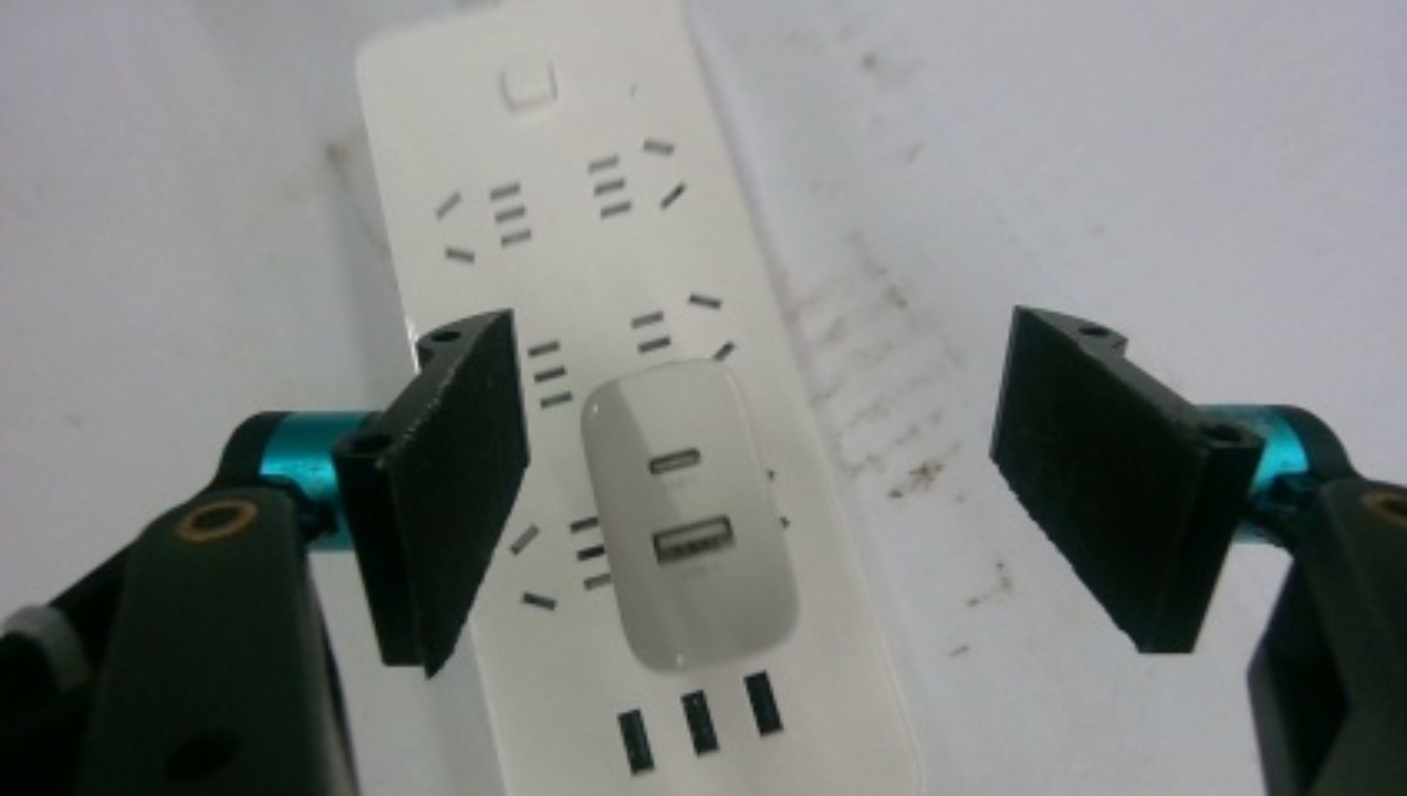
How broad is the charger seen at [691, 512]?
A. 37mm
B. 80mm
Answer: A. 37mm
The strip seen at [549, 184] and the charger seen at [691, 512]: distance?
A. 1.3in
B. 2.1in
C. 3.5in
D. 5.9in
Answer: C. 3.5in
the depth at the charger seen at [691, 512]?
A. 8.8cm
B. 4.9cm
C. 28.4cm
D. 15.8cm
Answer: D. 15.8cm
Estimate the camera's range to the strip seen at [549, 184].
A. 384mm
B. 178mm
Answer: B. 178mm
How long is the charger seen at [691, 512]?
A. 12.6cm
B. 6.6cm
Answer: B. 6.6cm
